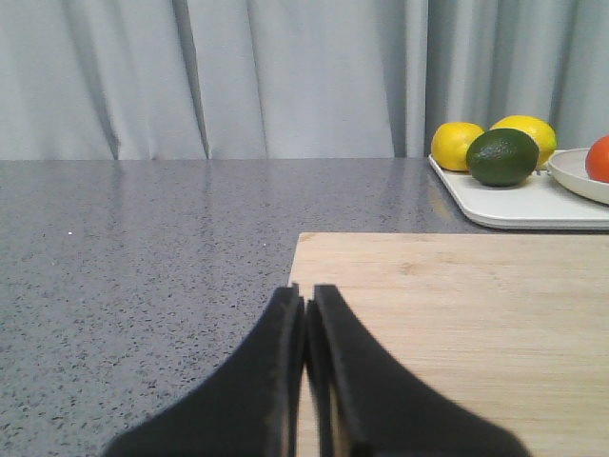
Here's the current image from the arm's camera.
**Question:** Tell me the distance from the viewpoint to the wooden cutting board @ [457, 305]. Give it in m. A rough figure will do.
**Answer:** About 0.28 m.

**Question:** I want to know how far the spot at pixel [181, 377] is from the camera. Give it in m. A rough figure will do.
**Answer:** Close to 0.25 m.

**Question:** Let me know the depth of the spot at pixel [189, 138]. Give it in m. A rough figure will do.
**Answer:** Maybe 0.69 m.

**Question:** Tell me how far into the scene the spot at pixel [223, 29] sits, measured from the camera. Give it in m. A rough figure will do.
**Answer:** The camera is 0.63 m from the spot at pixel [223, 29].

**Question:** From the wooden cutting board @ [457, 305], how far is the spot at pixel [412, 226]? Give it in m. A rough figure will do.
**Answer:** 0.17 m

